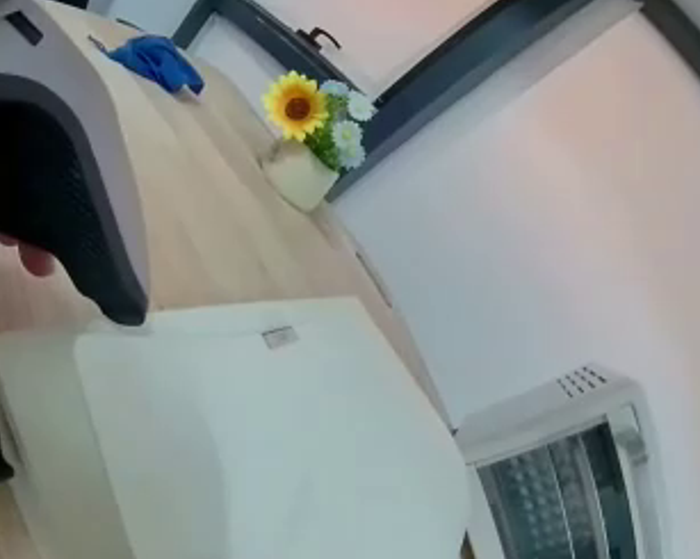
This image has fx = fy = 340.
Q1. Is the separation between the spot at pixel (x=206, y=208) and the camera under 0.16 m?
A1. no

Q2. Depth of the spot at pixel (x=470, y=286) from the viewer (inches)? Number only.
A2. 38.4

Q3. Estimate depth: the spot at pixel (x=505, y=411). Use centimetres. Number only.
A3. 52.6

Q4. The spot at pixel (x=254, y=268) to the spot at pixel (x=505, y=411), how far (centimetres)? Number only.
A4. 43.4

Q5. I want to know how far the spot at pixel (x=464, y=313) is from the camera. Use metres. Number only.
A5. 0.980

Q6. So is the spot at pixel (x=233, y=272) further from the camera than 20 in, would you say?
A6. no

